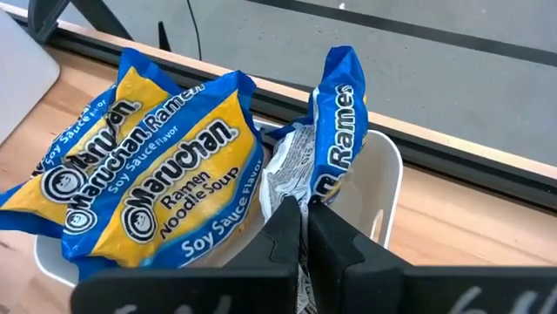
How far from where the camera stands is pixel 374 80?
120.2 centimetres

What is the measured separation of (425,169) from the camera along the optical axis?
0.753 ft

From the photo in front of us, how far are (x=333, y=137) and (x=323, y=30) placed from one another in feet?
4.59

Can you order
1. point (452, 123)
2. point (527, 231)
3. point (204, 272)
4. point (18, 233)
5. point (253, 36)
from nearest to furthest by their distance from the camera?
point (204, 272)
point (527, 231)
point (18, 233)
point (452, 123)
point (253, 36)

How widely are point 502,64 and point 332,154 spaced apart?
4.720ft

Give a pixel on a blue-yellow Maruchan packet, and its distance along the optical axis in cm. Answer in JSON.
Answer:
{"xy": [338, 105], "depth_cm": 10.0}

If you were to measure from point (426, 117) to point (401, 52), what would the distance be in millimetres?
329

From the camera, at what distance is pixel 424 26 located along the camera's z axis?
127.0 cm

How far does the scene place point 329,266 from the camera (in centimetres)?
7.0

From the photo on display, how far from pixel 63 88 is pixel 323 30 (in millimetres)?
1232

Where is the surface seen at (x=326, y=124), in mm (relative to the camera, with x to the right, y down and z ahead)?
(17, -12, 97)

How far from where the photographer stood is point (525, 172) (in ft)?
0.68

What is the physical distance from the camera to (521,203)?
21.0 cm

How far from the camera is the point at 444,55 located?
1.20 meters

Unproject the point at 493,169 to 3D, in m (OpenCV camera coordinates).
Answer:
(0.166, 0.009, 0.216)

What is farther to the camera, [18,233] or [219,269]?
[18,233]

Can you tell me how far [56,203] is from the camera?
136mm

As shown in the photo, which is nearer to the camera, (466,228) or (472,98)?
(466,228)
